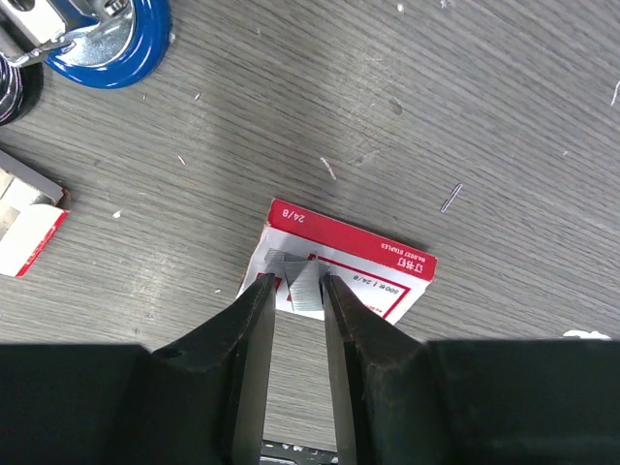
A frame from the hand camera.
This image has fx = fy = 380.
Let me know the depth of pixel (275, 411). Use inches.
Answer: 8.4
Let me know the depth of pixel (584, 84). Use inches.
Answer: 4.7
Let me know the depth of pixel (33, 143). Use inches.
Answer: 4.7
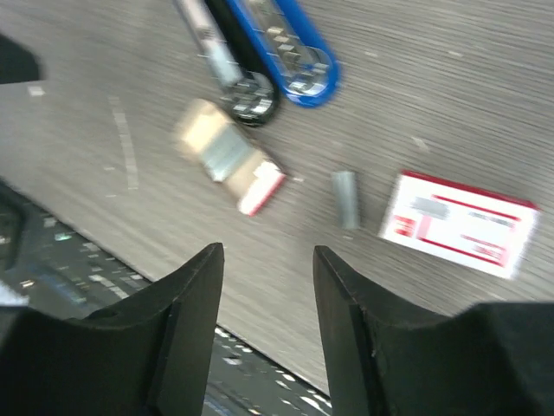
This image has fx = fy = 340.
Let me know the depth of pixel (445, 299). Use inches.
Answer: 7.8
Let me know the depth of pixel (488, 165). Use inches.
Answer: 7.2
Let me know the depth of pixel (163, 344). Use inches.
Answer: 2.8
